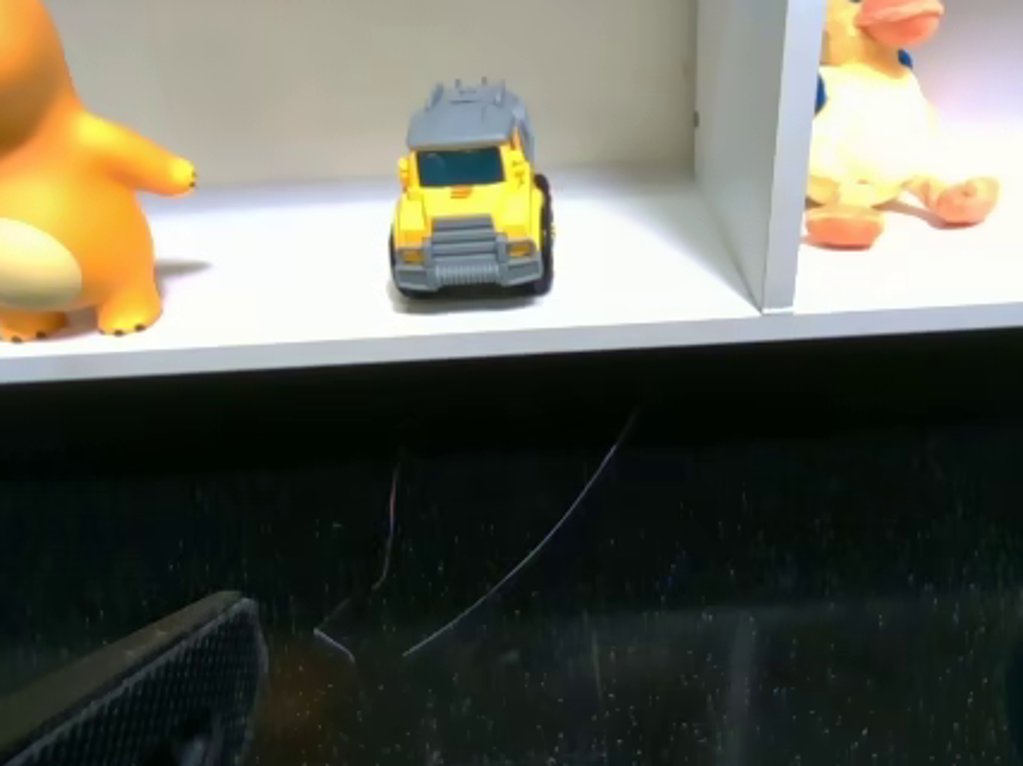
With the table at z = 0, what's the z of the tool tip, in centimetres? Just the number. 14.9
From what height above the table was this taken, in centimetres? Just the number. 23.3
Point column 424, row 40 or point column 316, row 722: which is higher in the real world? point column 424, row 40
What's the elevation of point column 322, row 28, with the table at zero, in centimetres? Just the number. 17.8
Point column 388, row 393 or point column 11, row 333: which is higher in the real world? point column 11, row 333
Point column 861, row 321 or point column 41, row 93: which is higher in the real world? point column 41, row 93
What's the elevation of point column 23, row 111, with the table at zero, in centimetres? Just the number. 17.8
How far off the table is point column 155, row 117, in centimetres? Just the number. 13.8
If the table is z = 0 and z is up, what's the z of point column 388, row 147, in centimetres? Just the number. 11.4
